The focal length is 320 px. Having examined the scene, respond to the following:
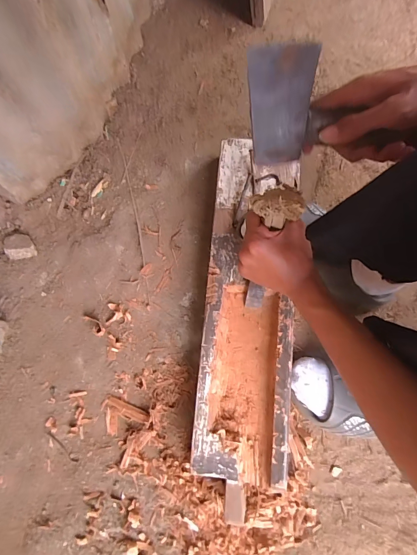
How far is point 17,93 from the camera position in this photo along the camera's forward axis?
449 mm

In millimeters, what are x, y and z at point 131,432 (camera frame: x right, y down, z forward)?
(-121, 243, 489)

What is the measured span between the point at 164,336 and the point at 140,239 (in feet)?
0.592

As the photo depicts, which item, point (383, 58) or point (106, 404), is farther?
point (383, 58)

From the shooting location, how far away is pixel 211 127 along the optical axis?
0.619 m

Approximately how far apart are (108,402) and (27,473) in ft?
0.507

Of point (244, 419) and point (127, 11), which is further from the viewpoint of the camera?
point (127, 11)

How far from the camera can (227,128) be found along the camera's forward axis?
0.623 metres

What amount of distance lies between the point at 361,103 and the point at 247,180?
0.231 m

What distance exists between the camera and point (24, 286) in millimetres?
556

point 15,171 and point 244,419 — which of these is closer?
point 244,419

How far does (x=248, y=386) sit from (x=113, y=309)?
255 mm

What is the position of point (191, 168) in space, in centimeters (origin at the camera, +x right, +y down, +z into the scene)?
(-3.3, -20.9, 60.2)

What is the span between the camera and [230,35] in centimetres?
66.9

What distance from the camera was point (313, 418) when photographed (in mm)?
489

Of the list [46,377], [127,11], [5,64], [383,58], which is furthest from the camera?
[383,58]

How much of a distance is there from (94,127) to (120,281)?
321 mm

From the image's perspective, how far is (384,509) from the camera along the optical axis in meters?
0.473

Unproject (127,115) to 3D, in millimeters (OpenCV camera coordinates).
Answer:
(-167, -332, 644)

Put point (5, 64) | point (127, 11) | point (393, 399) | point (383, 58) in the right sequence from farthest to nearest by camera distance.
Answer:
1. point (383, 58)
2. point (127, 11)
3. point (5, 64)
4. point (393, 399)

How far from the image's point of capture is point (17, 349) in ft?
1.723

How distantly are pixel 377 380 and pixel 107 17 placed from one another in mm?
676

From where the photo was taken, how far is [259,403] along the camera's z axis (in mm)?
473
